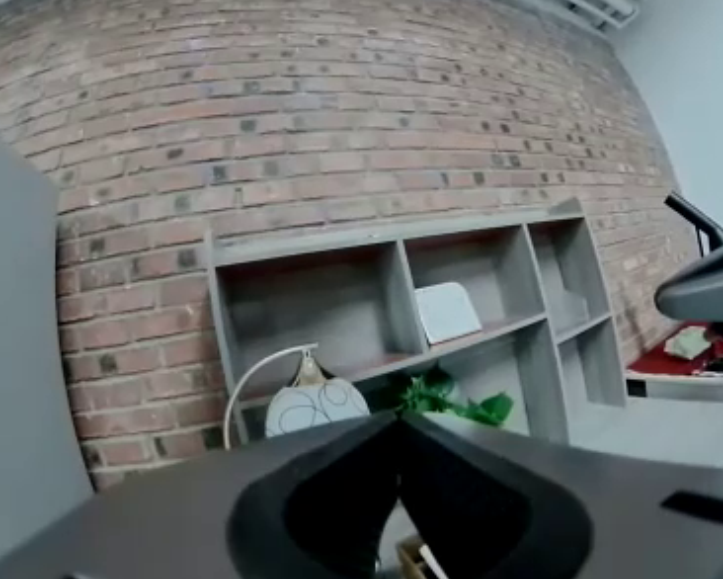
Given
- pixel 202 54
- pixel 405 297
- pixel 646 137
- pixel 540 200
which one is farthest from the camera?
pixel 646 137

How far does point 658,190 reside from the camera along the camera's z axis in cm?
105.2

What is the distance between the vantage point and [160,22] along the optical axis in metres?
0.587

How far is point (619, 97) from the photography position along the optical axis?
1.092m

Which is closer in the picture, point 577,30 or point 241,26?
point 241,26

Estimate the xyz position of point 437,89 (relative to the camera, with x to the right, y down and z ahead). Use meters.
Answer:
(0.222, -0.603, 0.762)

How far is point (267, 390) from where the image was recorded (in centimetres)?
49.9

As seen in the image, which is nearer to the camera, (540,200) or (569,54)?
(540,200)

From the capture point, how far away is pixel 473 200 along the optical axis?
73.5 cm

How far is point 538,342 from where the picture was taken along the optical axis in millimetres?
611

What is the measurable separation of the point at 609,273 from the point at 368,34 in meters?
1.148

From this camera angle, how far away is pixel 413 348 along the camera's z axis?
20.86 inches

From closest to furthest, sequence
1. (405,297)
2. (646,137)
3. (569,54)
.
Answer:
(405,297), (569,54), (646,137)

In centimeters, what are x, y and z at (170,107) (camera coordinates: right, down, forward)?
(-46.9, -42.4, 58.0)

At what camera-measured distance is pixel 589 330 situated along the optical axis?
70.8cm

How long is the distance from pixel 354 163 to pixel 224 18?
624mm

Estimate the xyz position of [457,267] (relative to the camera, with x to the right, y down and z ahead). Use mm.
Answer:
(229, -51, 684)

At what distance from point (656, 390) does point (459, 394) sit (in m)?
0.692

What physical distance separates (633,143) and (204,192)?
185.1cm

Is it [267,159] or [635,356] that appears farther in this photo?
[635,356]

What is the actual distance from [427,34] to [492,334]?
998 mm

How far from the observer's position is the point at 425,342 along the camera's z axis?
49.8 centimetres

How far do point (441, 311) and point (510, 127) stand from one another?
27.30 inches
